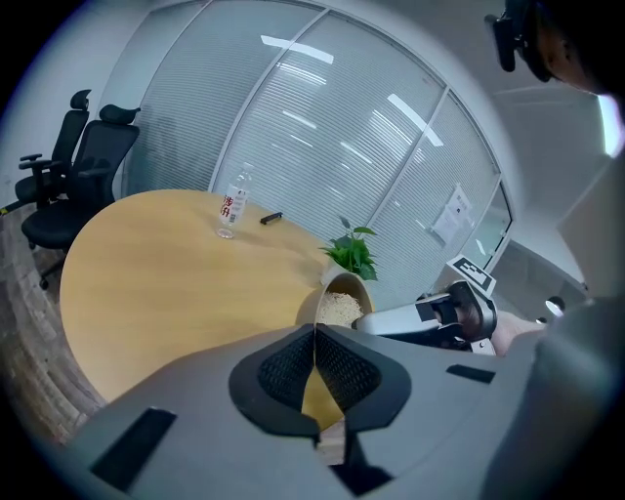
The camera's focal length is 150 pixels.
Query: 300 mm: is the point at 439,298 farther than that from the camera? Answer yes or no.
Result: no
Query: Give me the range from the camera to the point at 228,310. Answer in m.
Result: about 0.239 m
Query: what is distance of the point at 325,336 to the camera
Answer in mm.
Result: about 91 mm
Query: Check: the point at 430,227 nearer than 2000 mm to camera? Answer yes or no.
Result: yes
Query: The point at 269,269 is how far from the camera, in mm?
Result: about 411 mm
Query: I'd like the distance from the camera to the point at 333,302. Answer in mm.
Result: about 152 mm
